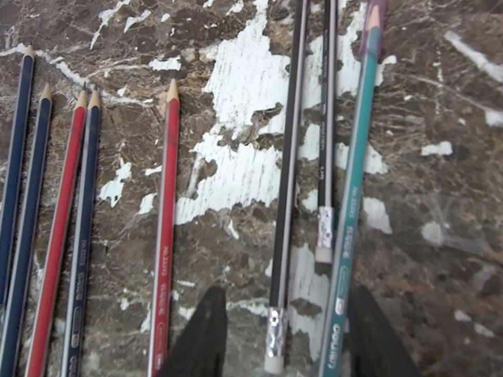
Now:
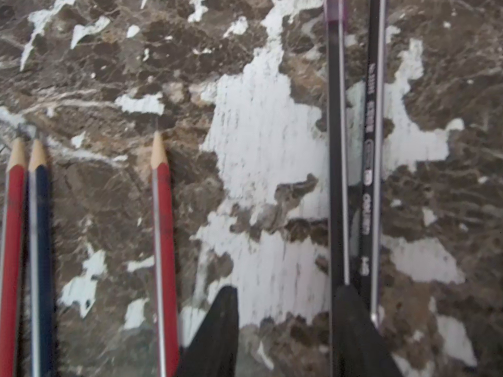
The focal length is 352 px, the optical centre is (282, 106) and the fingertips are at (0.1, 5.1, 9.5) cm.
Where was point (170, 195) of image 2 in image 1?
[178, 122]
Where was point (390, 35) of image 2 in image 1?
[345, 2]
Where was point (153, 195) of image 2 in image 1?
[166, 121]
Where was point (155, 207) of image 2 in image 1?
[166, 129]
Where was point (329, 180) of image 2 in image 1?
[289, 103]
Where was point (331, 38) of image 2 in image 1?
[299, 6]
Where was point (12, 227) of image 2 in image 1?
[72, 148]
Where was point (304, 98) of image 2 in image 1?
[278, 51]
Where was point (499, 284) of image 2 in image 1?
[414, 173]
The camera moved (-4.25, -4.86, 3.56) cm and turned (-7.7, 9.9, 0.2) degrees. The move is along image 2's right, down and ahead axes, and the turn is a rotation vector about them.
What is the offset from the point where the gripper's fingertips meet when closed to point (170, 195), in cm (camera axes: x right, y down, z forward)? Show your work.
Same point in image 1: (178, 122)
Lens distortion: small
With the camera's turn undone = (178, 122) rotated by (7.7, -9.9, -0.2) degrees = (107, 74)
Disparity in y = 74 - 195 = -121 px
Pixels from centre = 74 - 106 = -32 px
Depth = (focal length * move down - pixels from centre * move ahead) / disparity = (352 * (-4.86) - (-32) * 3.56) / (-121) = (-1710.72 - (-113.92)) / (-121) = -1596.8 / (-121) = 13.2 cm
Right of the camera ~ -4.2 cm
Down from the camera ~ 3.1 cm
From the fingertips = (right, down, depth) - fingertips = (-4.2, 3.1, 13.2) - (0.1, 5.1, 9.5) = (-4.3, -2.0, 3.7) cm
If I closed now, would that point be between the fingertips? no
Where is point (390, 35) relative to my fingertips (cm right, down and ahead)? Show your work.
Same point in image 1: (345, 2)
Lens distortion: small
With the camera's turn undone = (345, 2) rotated by (7.7, -9.9, -0.2) degrees = (285, -50)
Disparity in x = 285 - 390 = -105 px
Pixels from centre = 285 - 282 = 3 px
Depth = (focal length * move right - pixels from centre * move ahead) / disparity = (352 * (-4.25) - 3 * 3.56) / (-105) = (-1496 - 10.68) / (-105) = -1506.68 / (-105) = 14.3 cm
Right of the camera ~ 4.4 cm
Down from the camera ~ -2.7 cm
From the fingertips = (right, down, depth) - fingertips = (4.4, -2.7, 14.3) - (0.1, 5.1, 9.5) = (4.3, -7.8, 4.8) cm
If I closed now, would that point be between the fingertips? no
